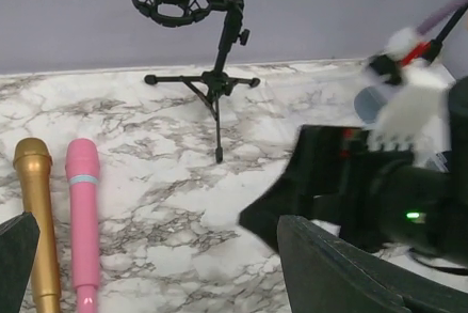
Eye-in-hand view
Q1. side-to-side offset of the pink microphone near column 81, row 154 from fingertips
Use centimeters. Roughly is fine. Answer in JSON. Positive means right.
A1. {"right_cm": -12}

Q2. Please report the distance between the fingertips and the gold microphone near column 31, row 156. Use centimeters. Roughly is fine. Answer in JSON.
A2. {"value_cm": 42}

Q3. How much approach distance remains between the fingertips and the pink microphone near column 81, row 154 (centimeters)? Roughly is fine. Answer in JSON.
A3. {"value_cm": 29}

